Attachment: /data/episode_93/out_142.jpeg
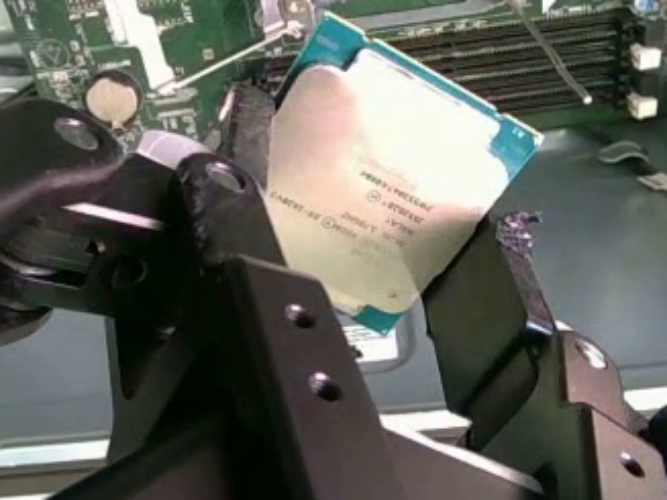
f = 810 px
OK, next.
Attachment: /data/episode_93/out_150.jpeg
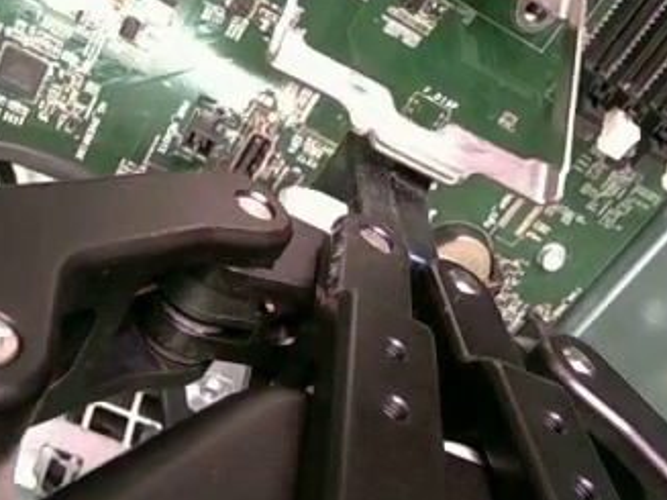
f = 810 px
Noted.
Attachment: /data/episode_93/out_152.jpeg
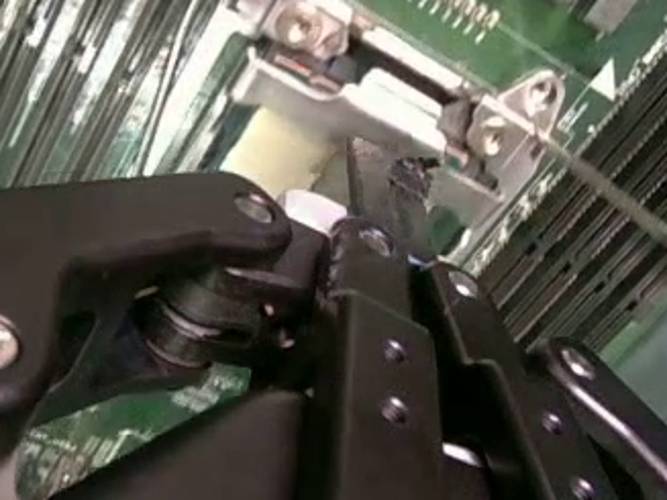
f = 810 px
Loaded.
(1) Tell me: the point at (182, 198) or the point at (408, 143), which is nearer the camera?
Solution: the point at (182, 198)
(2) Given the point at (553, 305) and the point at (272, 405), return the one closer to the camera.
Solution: the point at (272, 405)
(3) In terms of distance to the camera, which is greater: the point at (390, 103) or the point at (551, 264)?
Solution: the point at (551, 264)
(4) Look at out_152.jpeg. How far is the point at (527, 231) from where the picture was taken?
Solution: around 7.2 inches
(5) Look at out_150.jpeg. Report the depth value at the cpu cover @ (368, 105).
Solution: around 7.5 inches
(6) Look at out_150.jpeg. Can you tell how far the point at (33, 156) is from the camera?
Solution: around 7.8 inches
